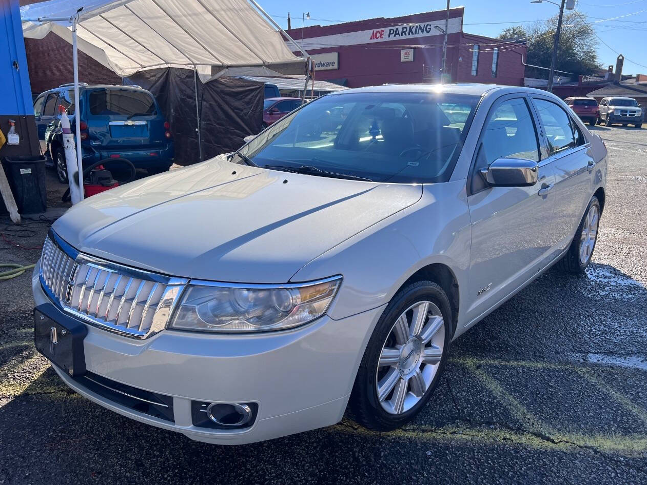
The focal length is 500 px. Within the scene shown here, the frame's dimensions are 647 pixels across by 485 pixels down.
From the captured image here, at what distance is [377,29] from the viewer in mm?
40230

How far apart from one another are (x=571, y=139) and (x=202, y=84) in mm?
8161

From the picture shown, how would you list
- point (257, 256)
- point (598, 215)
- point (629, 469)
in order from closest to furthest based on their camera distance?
point (257, 256) < point (629, 469) < point (598, 215)

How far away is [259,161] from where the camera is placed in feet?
10.9

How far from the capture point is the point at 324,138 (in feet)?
11.4

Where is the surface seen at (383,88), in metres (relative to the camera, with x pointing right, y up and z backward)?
(0.45, 1.14, -3.74)

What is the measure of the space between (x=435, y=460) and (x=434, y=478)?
0.38 feet

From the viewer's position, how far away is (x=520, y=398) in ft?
9.55

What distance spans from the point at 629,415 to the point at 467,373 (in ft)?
2.91

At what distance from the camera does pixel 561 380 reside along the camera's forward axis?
3.12 m

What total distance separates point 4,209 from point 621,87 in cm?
5645

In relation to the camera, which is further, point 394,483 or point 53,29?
point 53,29

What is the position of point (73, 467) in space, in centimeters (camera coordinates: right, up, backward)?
(-111, -100, -224)

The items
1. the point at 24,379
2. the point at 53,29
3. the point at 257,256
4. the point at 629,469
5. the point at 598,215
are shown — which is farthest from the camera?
the point at 53,29

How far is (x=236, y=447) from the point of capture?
242 centimetres

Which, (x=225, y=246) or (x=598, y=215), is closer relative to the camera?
(x=225, y=246)

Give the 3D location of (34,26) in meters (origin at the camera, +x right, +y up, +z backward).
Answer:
(-3.85, 2.88, -6.72)

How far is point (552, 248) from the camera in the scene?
403cm

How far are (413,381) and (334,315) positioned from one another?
88 centimetres

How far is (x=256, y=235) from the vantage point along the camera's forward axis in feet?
6.98

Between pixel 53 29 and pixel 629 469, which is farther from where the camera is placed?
pixel 53 29

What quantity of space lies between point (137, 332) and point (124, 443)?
31.5 inches

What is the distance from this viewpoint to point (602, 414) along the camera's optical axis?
2.78 metres
